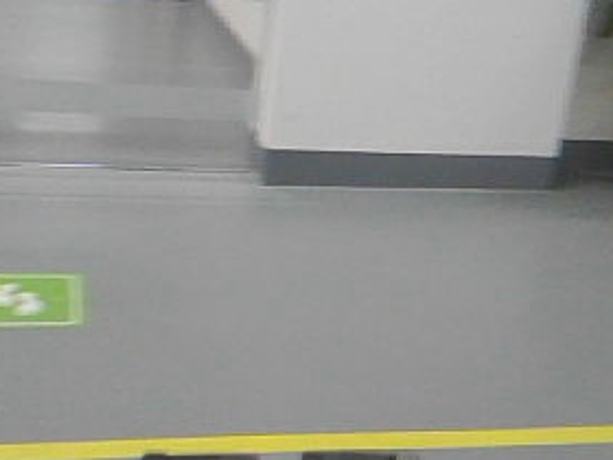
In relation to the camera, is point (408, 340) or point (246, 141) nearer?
point (408, 340)

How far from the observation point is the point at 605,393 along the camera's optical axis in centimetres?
215.1

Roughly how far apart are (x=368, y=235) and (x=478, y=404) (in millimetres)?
875

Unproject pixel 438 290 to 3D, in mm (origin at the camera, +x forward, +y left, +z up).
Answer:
(2549, -315, -142)

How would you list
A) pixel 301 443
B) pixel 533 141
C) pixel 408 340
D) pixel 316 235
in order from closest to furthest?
1. pixel 301 443
2. pixel 408 340
3. pixel 316 235
4. pixel 533 141

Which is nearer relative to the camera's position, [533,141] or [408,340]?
[408,340]

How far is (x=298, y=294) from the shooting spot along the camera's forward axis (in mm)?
2442

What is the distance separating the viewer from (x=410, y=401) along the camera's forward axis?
6.678 feet

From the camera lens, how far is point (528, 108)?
11.062ft

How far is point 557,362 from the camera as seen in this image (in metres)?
2.26

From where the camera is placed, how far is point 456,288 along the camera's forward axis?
2.57 meters

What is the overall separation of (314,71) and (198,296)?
103.6 centimetres

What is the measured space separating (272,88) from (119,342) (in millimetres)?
1235

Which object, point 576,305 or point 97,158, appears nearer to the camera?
point 576,305

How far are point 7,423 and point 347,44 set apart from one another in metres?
1.72

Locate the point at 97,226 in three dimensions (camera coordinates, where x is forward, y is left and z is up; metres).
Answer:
(2.715, 0.531, 0.008)

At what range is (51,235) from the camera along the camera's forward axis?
2638 mm

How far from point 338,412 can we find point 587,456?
0.44 m

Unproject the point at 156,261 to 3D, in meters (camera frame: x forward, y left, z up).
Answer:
(2.538, 0.355, -0.076)

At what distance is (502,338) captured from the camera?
2335 mm

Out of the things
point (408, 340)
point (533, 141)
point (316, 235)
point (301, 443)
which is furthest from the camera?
point (533, 141)

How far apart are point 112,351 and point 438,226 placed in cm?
116.6

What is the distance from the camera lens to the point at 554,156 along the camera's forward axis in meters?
3.45
